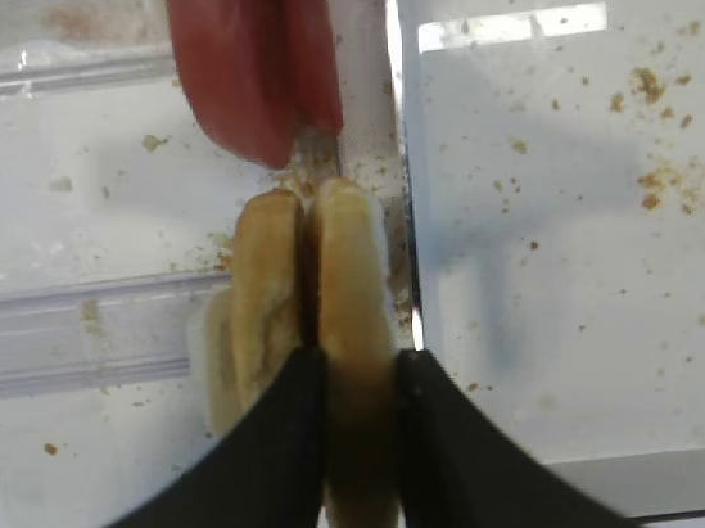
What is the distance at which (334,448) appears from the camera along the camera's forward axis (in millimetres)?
109

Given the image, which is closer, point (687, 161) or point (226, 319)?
point (226, 319)

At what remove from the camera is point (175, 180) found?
0.701ft

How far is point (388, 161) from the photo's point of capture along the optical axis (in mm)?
211

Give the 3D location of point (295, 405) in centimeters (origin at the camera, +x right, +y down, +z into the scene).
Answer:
(-0.8, 2.1, 9.4)

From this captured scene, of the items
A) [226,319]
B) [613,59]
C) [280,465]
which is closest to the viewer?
[280,465]

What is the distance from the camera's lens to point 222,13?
13.9 cm

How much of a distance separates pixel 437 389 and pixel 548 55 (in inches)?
5.68

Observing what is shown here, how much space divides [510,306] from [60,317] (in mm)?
156

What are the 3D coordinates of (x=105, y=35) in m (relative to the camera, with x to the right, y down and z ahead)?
(-0.080, -0.074, 0.205)

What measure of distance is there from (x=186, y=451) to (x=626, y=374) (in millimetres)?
158

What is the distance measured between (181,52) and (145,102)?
0.237ft

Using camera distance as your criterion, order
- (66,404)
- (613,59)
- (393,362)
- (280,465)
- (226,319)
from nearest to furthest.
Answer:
(280,465), (393,362), (226,319), (613,59), (66,404)

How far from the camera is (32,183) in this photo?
0.214 metres

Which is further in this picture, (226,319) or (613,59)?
(613,59)

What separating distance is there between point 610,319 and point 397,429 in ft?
0.443

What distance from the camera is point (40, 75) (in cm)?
20.7

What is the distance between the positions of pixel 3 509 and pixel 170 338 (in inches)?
3.57

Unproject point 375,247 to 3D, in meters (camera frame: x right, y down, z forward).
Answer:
(0.004, -0.003, 0.115)

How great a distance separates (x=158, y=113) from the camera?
20.9cm

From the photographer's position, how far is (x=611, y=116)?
0.205 meters

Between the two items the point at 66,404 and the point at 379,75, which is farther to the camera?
the point at 66,404

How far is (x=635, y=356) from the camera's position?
22.0 centimetres
